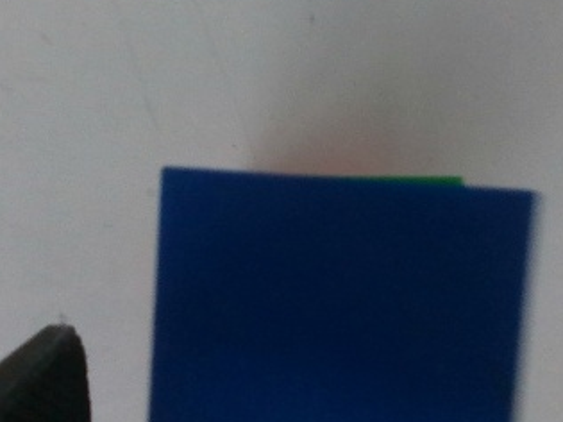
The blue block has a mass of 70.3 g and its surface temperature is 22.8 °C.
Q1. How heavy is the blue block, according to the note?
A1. The blue block has a mass of 70.3 g.

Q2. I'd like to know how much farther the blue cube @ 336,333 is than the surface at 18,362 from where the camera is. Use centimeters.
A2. Around 5.2 centimeters.

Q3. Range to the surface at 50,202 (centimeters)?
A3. Around 26.7 centimeters.

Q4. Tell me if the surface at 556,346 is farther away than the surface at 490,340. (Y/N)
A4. Y.

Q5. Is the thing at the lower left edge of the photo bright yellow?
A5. No, it's dark, nearly black.

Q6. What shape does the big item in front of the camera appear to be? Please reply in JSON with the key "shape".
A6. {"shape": "square"}

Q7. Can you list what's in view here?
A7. Blue block, green edge behind it, pale surface, dark gripper tip

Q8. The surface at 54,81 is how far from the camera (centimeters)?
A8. Around 26.5 centimeters.

